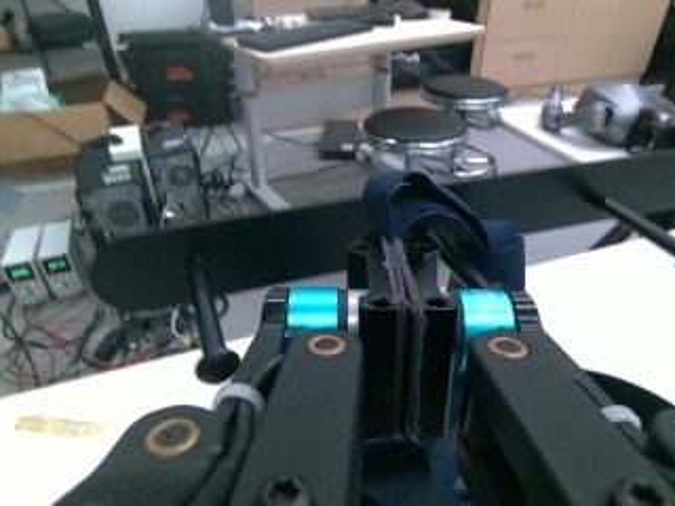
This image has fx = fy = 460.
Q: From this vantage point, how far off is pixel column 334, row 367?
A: 68 mm.
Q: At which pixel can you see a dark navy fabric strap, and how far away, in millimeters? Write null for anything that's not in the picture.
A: column 446, row 216, 114 mm
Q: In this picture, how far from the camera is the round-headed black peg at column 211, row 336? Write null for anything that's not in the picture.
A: 82 mm.
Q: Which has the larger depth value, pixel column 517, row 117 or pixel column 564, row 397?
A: Pixel column 517, row 117.
